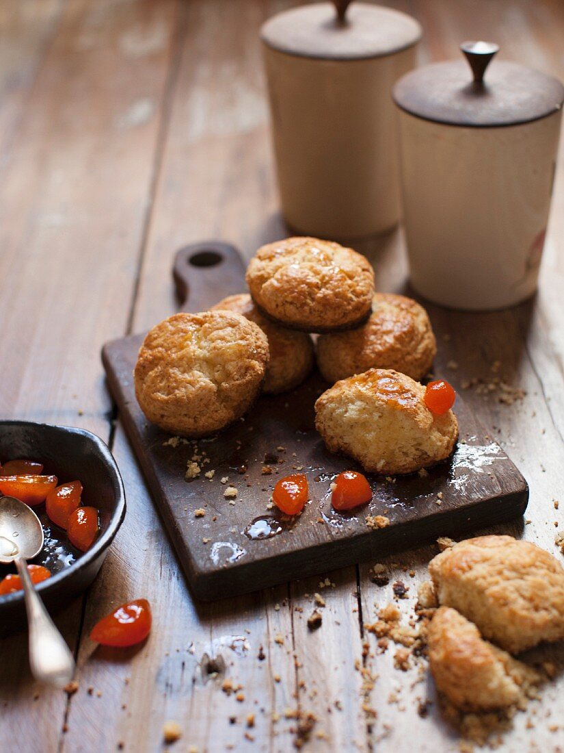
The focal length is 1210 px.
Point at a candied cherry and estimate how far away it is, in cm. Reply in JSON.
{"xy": [124, 625], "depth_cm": 51.1}
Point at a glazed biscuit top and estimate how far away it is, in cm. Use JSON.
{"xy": [311, 283], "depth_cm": 59.7}
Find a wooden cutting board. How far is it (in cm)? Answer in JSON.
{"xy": [286, 453], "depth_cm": 57.9}
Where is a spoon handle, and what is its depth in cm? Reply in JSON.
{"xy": [44, 637], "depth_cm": 48.4}
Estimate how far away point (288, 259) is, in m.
0.614
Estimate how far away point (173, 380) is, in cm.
57.7
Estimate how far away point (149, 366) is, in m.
0.585
